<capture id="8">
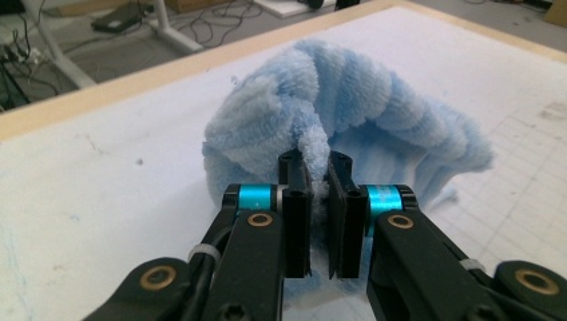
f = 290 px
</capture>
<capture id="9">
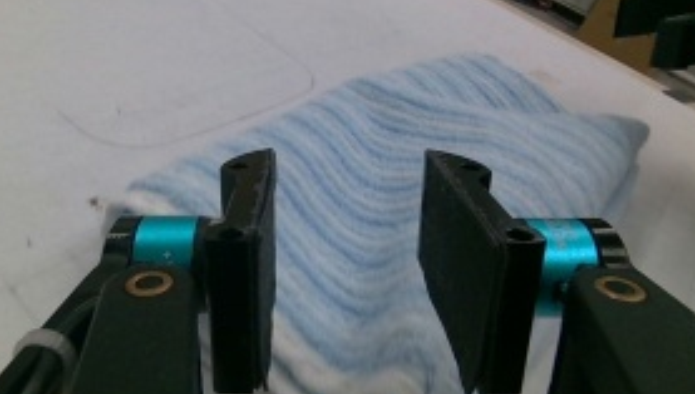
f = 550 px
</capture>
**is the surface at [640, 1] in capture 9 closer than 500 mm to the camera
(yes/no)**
yes

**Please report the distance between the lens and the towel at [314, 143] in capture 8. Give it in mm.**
106 mm

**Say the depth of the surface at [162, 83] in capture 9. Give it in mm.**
253 mm

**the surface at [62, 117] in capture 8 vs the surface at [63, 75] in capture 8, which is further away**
the surface at [63, 75] in capture 8

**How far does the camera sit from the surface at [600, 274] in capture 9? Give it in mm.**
73 mm

